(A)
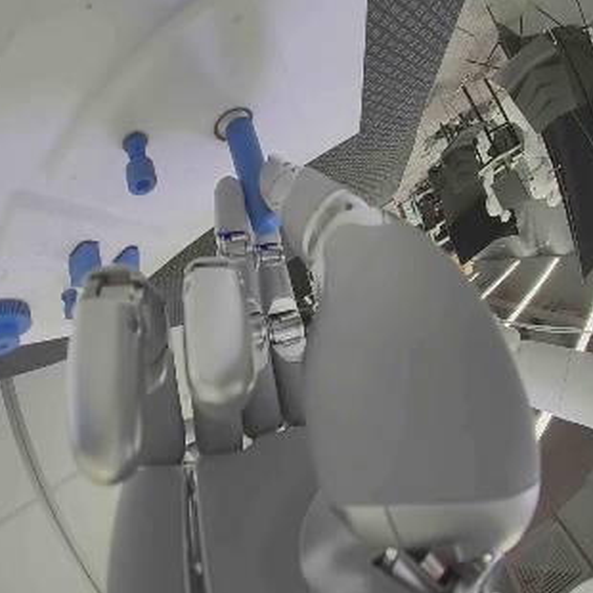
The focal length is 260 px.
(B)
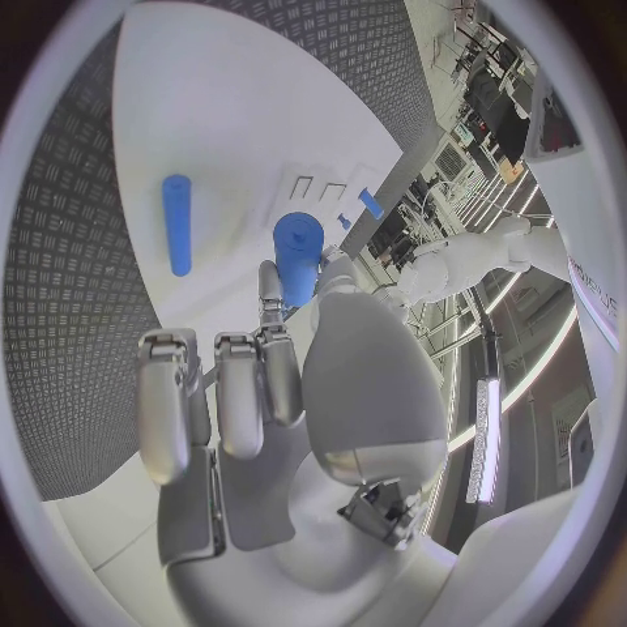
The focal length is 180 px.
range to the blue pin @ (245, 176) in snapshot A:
120 millimetres
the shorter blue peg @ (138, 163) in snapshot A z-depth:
94 millimetres
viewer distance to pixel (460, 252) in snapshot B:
297 millimetres
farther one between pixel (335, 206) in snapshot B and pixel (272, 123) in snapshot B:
Pixel (335, 206) in snapshot B
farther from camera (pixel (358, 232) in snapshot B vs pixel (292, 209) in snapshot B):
Pixel (358, 232) in snapshot B
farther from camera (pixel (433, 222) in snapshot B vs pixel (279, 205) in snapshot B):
Pixel (433, 222) in snapshot B
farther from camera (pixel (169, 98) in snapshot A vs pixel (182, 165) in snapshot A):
Pixel (182, 165) in snapshot A
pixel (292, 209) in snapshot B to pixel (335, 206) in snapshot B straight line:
105 millimetres
